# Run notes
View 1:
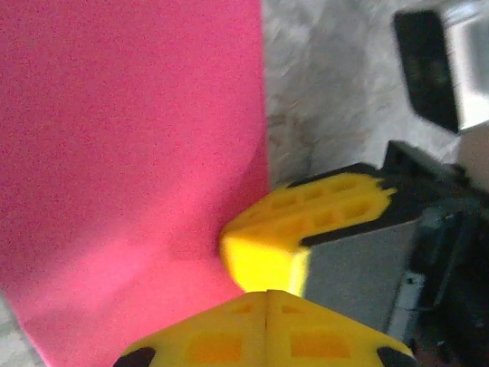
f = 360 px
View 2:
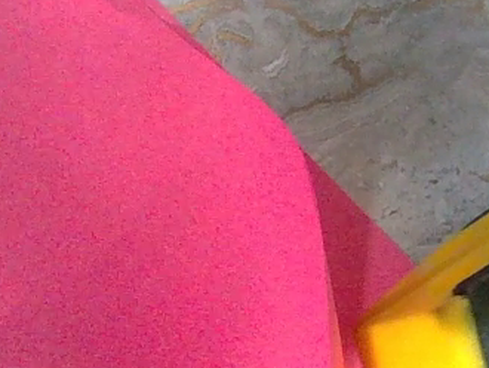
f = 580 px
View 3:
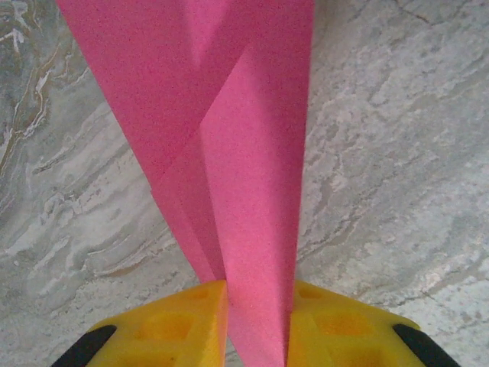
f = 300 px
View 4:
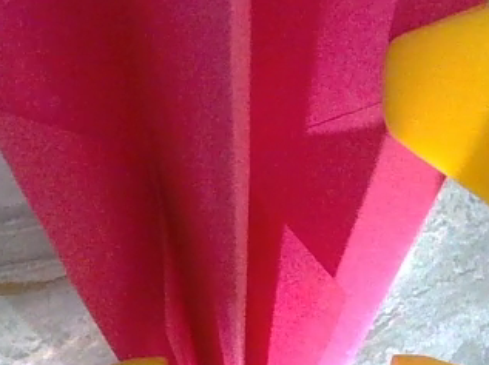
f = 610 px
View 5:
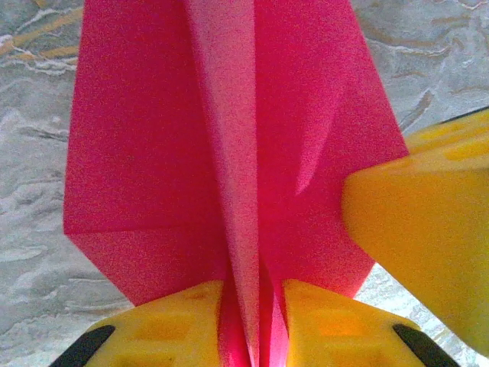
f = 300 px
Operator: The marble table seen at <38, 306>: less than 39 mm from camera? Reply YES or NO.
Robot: NO.
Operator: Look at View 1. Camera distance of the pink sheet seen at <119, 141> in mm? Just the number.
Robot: 97
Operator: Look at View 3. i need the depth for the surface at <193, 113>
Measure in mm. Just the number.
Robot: 101
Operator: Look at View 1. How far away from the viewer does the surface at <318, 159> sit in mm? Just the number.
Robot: 173
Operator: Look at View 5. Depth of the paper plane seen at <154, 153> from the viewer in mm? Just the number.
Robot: 80
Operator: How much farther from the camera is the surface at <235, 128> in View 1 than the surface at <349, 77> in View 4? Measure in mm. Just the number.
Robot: 28
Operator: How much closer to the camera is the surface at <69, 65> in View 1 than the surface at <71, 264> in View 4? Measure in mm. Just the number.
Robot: 21
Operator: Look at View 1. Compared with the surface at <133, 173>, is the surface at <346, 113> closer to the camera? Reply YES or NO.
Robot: NO.
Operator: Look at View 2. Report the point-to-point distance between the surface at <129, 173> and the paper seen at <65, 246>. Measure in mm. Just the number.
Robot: 19
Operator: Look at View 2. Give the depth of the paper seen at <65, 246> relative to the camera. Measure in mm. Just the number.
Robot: 113
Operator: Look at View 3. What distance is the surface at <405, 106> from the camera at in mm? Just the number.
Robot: 90
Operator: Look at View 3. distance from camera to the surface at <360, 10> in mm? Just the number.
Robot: 91
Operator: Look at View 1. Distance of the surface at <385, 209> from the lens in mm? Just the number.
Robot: 116
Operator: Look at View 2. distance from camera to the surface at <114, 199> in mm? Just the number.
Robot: 117
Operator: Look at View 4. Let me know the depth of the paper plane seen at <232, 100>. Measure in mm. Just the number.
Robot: 94
